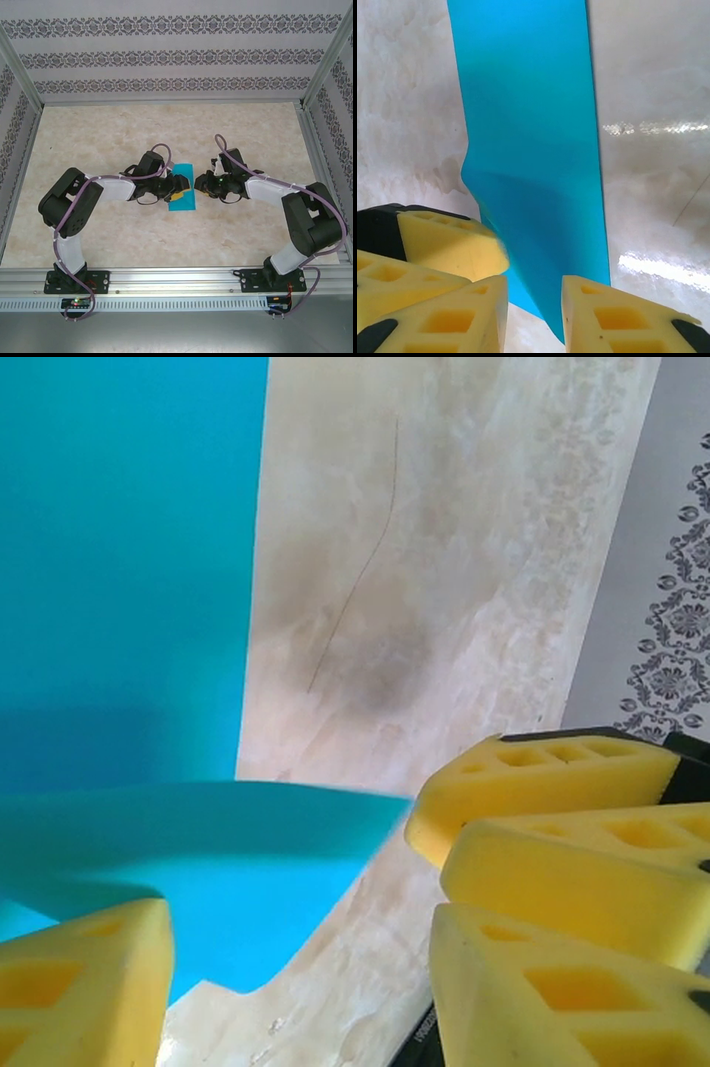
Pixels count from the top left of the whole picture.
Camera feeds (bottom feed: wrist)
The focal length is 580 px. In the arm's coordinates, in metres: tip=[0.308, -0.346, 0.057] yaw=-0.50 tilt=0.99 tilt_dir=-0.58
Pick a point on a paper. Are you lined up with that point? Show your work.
Paper: at (41, 549)
Going straight down, the gripper lands at: (126, 832)
Error right in the image ≈ -0.004 m
Error up in the image ≈ 0.056 m
Image right, in the arm's axes = (cos(yaw), sin(yaw)) = (cos(-0.50), sin(-0.50)) = (0.878, -0.479)
Image up, in the arm's axes = (-sin(yaw), cos(yaw)) = (0.479, 0.878)
Move = error right × image right + error up × image up = -0.004 × (0.878, -0.479) + 0.056 × (0.479, 0.878) = (0.023, 0.051) m
Target = tip + move = (0.308, -0.346) + (0.023, 0.051) = (0.331, -0.295) m
Length of the move = √(0.023² + 0.051²) = 0.056 m
Lined up (within 0.02 m)? 0.056 ≥ 0.02, so no
